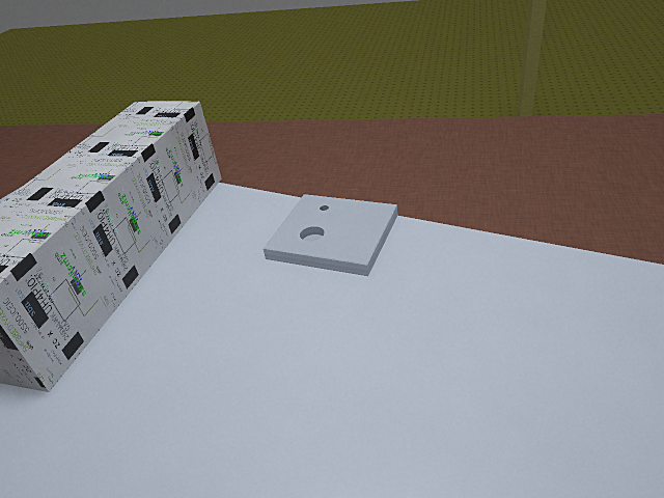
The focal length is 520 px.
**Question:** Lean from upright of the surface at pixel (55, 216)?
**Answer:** 90°

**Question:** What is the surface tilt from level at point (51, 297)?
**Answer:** 90°

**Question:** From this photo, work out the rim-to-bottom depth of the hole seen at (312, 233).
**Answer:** 0.007 m

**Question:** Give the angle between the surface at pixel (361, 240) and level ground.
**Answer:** 0°

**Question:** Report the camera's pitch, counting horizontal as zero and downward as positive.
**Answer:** 38°

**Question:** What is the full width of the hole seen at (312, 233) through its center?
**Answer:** 0.016 m

